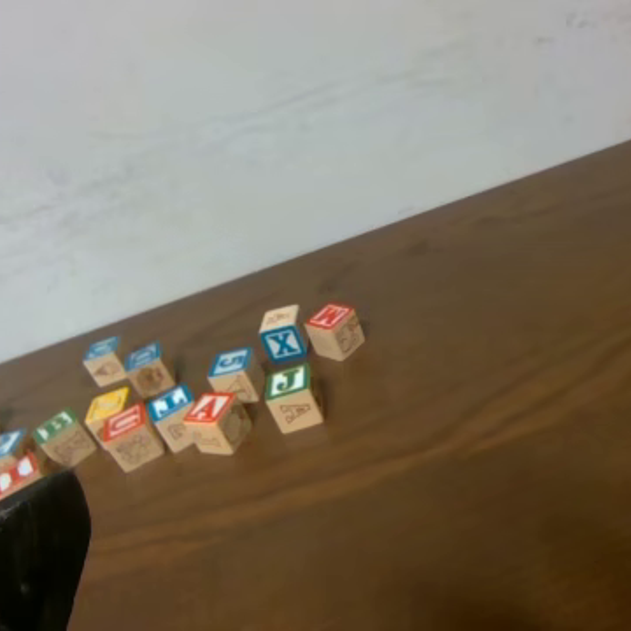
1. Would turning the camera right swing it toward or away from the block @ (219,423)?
away from
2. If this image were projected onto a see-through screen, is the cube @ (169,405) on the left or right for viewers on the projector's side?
left
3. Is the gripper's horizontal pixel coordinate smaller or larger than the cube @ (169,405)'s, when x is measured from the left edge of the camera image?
larger
